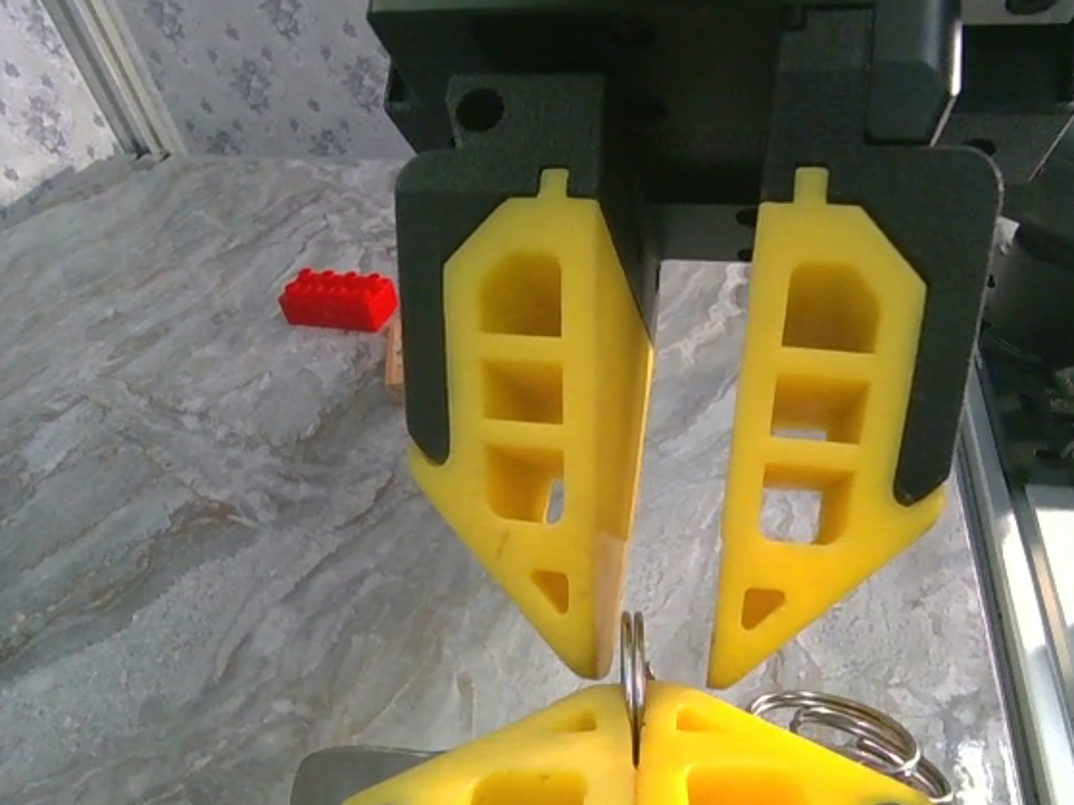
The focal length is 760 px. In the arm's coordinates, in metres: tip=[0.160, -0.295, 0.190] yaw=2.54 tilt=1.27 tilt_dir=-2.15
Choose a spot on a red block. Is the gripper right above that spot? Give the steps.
Red block: pixel (341, 296)
Going straight down, the gripper lands: below the image
Error right in the image ≈ -0.186 m
Error up in the image ≈ 0.348 m
Image right, in the arm's axes = (cos(yaw), sin(yaw)) = (cos(2.54), sin(2.54)) = (-0.824, 0.566)
Image up, in the arm's axes = (-sin(yaw), cos(yaw)) = (-0.566, -0.824)
Move = error right × image right + error up × image up = -0.186 × (-0.824, 0.566) + 0.348 × (-0.566, -0.824) = (-0.044, -0.392) m
New position = tip + move = (0.160, -0.295) + (-0.044, -0.392) = (0.116, -0.687) m
Length of the move = √((-0.044)² + (-0.392)²) = 0.394 m
Lined up (within 0.02 m)? 0.394 ≥ 0.02, so no
